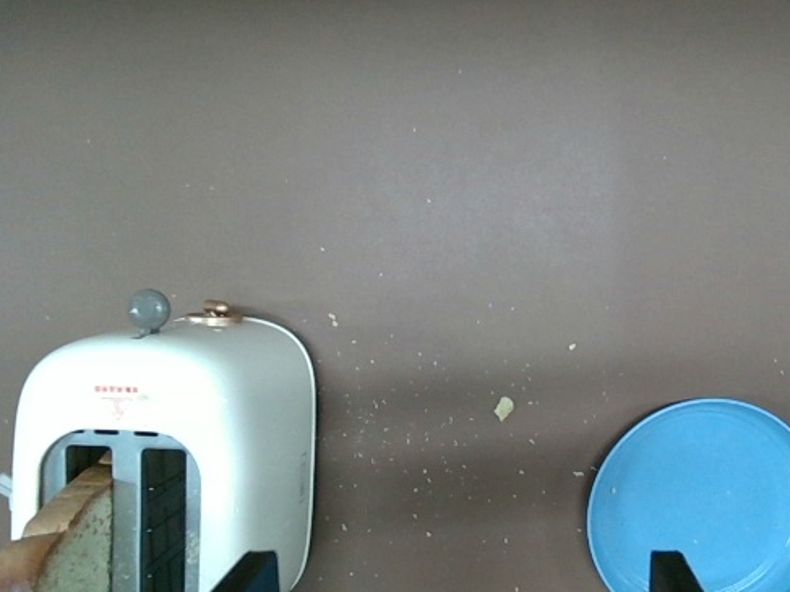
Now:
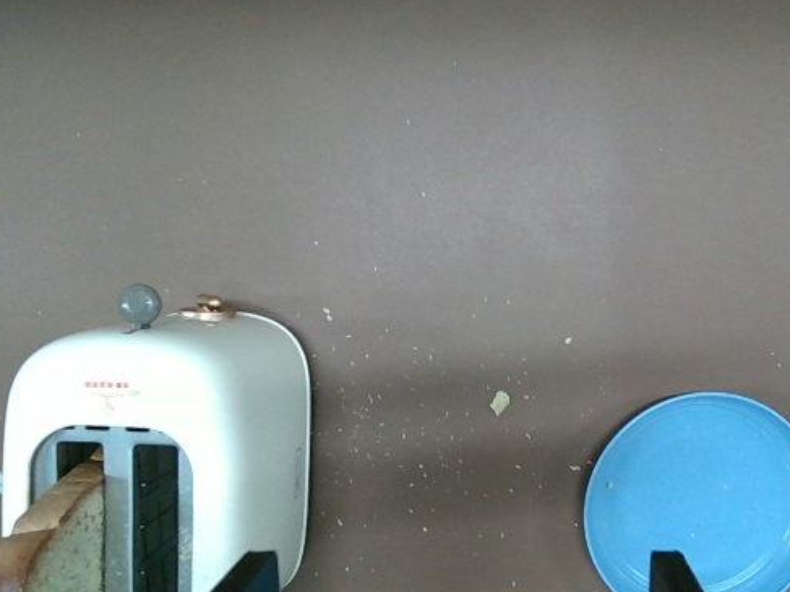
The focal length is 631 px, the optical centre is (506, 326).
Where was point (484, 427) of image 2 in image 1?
[488, 432]
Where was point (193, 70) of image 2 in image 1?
[202, 78]
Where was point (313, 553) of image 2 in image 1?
[318, 558]
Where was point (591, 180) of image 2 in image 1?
[595, 188]
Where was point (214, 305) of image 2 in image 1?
[221, 310]
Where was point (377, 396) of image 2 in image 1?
[381, 401]
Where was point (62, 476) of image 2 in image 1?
[71, 479]
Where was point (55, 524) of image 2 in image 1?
[65, 527]
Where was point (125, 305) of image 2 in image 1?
[135, 310]
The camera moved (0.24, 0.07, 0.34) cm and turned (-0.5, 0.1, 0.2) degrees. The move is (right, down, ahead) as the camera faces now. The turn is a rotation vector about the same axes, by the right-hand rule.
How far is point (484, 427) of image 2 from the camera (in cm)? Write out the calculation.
Same point in image 1: (488, 432)
Lens distortion: small
Corrected for the turn = (488, 432) rotated by (0.5, -0.1, -0.2) degrees = (487, 426)
Parallax in x = 487 − 484 = 3 px, too small to triangulate
Depth ≈ 51.9 cm
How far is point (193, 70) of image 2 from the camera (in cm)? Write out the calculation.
Same point in image 1: (202, 78)
Lens distortion: small
Corrected for the turn = (202, 78) rotated by (0.5, -0.1, -0.2) degrees = (199, 72)
Parallax in x = 199 − 193 = 6 px, too small to triangulate
Depth ≈ 48.3 cm
